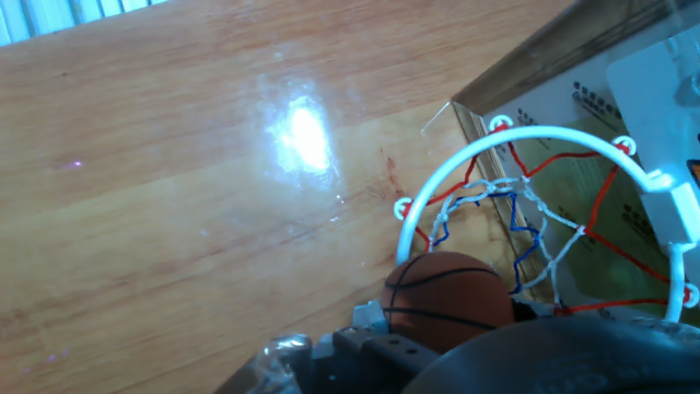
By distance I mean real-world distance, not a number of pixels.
Calculate the distance from pixel (127, 229) to pixel (418, 33). Round it. Answer: Approximately 34 centimeters
From where this photo was taken, how far away is pixel (89, 239)? Round it. Answer: Approximately 48 centimeters
Is pixel (65, 24) more than 24 centimeters from where the picture was taken? True or false? Answer: True
How far is pixel (438, 59) from where the picture was taken? Round it. Answer: Approximately 49 centimeters
How far is pixel (418, 33) from where the picture was taken? Round it. Answer: Approximately 49 centimeters
